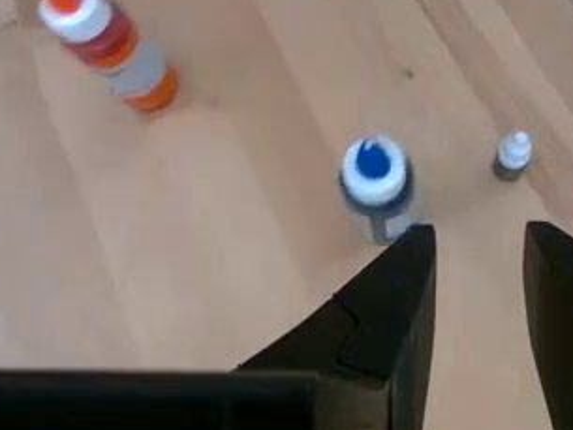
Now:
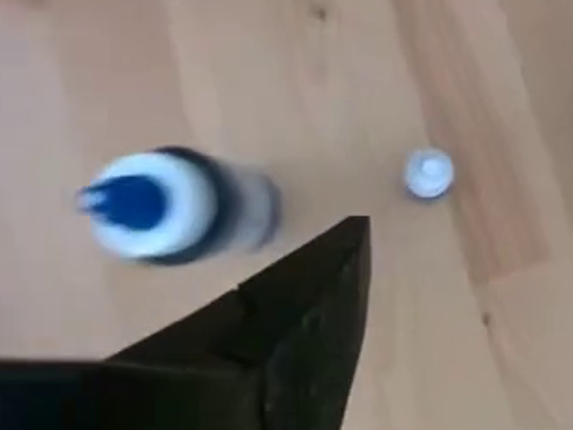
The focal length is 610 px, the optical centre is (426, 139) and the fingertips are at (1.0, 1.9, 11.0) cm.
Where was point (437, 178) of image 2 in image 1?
[524, 146]
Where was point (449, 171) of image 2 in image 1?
[530, 141]
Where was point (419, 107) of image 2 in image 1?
[491, 119]
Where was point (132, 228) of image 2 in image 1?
[369, 176]
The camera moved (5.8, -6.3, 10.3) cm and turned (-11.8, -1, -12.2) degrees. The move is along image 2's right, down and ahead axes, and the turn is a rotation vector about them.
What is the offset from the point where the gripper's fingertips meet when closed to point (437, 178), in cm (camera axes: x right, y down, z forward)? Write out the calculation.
Match in image 1: (524, 146)
Lens distortion: small
Without the rotation = (524, 146) rotated by (11.8, 1, 12.2) degrees = (546, 42)
Parallax in y = 42 - 178 = -136 px
Pixels from centre = 42 - 139 = -97 px
Depth = (focal length × move down - pixels from centre × move ahead) / parallax = (610 × (-6.3) - (-97) × 10.3) / (-136) = (-3843 - (-999.1)) / (-136) = -2843.9 / (-136) = 20.9 cm
Right of the camera = (x - centre x) × depth / focal length = (437 - 426) × 20.9 / 610 = 0.4 cm
Down from the camera = (y - centre y) × depth / focal length = (178 - 139) × 20.9 / 610 = 1.3 cm
From the fingertips = (right, down, depth) - fingertips = (0.4, 1.3, 20.9) - (1.0, 1.9, 11.0) = (-0.6, -0.6, 9.9) cm
If I closed now, would that point be between the fingertips? no
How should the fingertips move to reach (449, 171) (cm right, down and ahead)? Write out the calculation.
Match in image 1: (530, 141)
Lens distortion: small
Without the rotation = (530, 141) rotated by (11.8, 1, 12.2) degrees = (554, 38)
Parallax in y = 38 - 171 = -133 px
Pixels from centre = 38 - 139 = -101 px
Depth = (focal length × move down - pixels from centre × move ahead) / parallax = (610 × (-6.3) - (-101) × 10.3) / (-133) = (-3843 - (-1040.3)) / (-133) = -2802.7 / (-133) = 21.1 cm
Right of the camera = (x - centre x) × depth / focal length = (449 - 426) × 21.1 / 610 = 0.8 cm
Down from the camera = (y - centre y) × depth / focal length = (171 - 139) × 21.1 / 610 = 1.1 cm
From the fingertips = (right, down, depth) - fingertips = (0.8, 1.1, 21.1) - (1.0, 1.9, 11.0) = (-0.2, -0.8, 10.1) cm
If I closed now, would that point be between the fingertips? no
